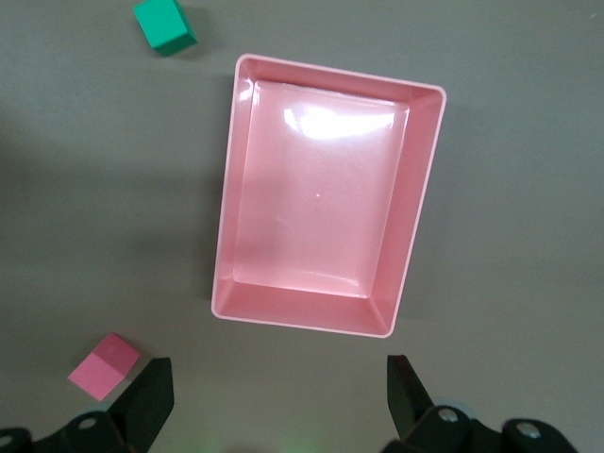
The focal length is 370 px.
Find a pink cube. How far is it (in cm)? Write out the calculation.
Pixel: (114, 358)
Endpoints: (91, 353), (120, 381)
Apparent span = sqrt((120 - 91)**2 + (381 - 353)**2) = 40 px
Physical span ~ 6.0 cm
Distance = focal length * physical span / apparent span = 370 * 6.0 / 40 = 55.5 cm
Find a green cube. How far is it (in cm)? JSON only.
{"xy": [168, 32], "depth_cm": 43.5}
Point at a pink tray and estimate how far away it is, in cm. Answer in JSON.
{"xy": [330, 155], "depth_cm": 52.4}
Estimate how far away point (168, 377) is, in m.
0.145
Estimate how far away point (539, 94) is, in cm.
51.0
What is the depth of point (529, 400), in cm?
63.7
